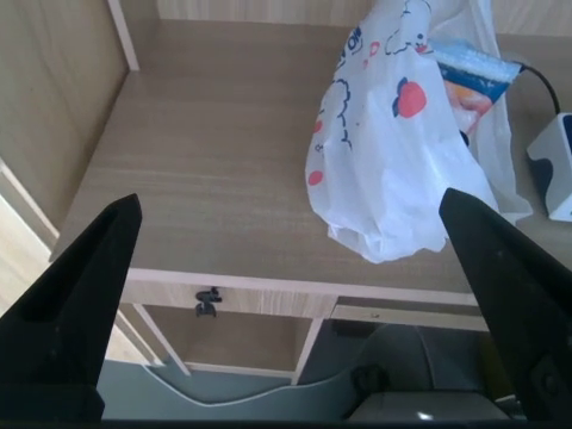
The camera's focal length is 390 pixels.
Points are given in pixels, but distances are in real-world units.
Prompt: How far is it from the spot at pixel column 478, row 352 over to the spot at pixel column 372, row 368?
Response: 11.6 in

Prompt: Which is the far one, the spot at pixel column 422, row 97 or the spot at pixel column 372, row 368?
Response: the spot at pixel column 372, row 368

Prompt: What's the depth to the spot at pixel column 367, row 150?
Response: 13.5 in

